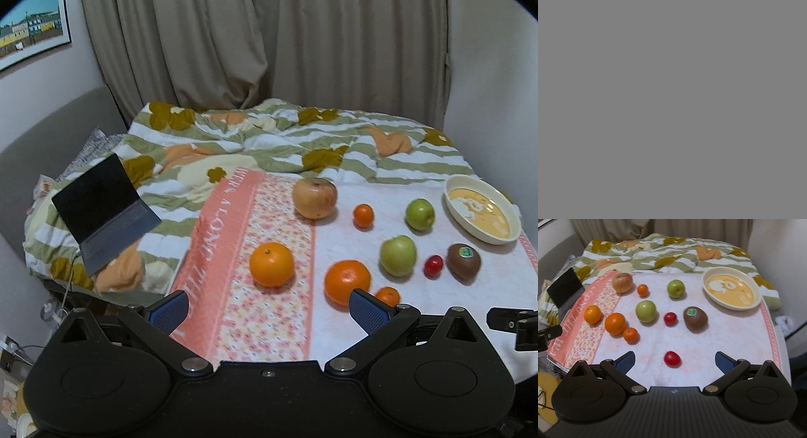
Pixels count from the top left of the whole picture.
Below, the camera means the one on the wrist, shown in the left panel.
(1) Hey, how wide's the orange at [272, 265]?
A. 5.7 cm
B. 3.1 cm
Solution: A. 5.7 cm
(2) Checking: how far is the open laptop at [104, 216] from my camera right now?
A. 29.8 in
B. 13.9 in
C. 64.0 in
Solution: A. 29.8 in
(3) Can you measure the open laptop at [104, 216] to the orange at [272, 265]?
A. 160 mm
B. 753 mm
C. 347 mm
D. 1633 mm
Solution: B. 753 mm
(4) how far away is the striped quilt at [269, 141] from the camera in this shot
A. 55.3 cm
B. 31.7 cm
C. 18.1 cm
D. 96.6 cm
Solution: D. 96.6 cm
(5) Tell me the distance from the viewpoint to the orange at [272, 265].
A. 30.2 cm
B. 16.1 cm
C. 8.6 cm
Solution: A. 30.2 cm
